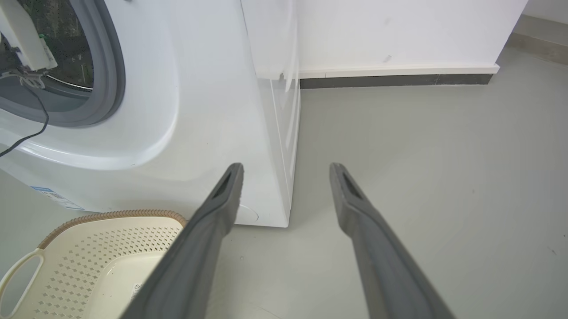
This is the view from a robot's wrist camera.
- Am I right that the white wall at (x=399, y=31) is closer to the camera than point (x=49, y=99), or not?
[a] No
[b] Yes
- a
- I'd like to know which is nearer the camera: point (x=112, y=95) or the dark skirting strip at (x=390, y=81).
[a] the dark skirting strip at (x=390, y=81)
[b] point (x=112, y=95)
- b
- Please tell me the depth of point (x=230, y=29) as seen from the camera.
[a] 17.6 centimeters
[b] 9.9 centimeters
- a
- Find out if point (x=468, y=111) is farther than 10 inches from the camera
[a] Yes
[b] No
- a
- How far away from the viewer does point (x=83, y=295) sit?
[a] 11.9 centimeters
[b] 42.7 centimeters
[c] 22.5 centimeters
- b
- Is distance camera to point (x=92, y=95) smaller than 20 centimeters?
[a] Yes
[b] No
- b
